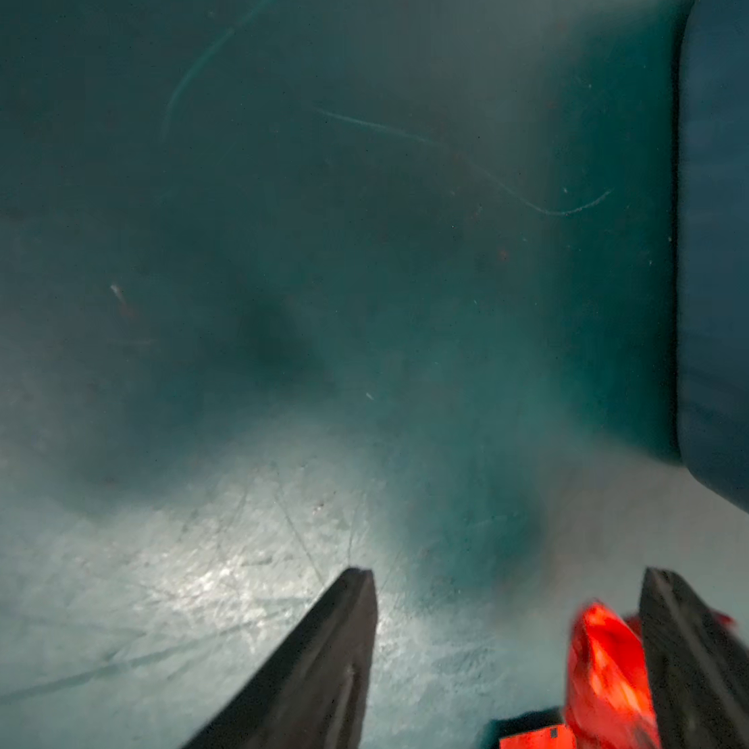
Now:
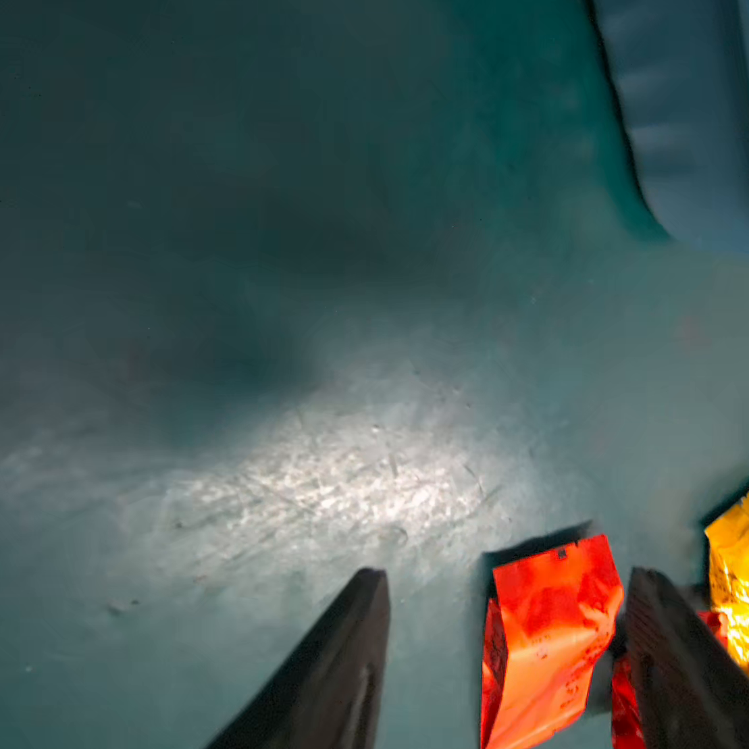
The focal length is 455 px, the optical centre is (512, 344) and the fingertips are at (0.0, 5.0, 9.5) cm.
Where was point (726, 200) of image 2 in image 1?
out of view
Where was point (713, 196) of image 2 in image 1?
[746, 467]
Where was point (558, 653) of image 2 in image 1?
out of view
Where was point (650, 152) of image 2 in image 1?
[696, 402]
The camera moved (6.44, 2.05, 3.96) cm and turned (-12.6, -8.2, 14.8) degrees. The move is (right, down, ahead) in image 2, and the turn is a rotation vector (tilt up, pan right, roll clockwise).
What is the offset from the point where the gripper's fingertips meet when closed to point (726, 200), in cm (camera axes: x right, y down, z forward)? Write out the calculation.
Same point in image 1: out of view, so can't triangulate
Depth: about 12.9 cm
Right of the camera: about 6.1 cm
Down from the camera: about -3.8 cm
Offset = (right, down, depth) - fingertips = (6.1, -3.8, 12.9) - (0.0, 5.0, 9.5) = (6.1, -8.8, 3.4) cm
Between the fingers? no
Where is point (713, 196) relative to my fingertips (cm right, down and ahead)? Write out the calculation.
Same point in image 1: (746, 467)
Lens distortion: small
With the camera's turn undone = (746, 467) rotated by (12.6, 8.2, -14.8) degrees = (842, 295)
Shift in x = 842 - 713 = 129 px
Pixels from centre = 842 - 512 = 330 px
Depth = (focal length * move right - pixels from centre * move ahead) / shift = (455 * 6.44 - 330 * 3.96) / 129 = (2930.2 - 1306.8) / 129 = 1623.4 / 129 = 12.6 cm
Right of the camera: about 5.6 cm
Down from the camera: about -3.9 cm
Offset = (right, down, depth) - fingertips = (5.6, -3.9, 12.6) - (0.0, 5.0, 9.5) = (5.6, -8.9, 3.1) cm
Between the fingers? no
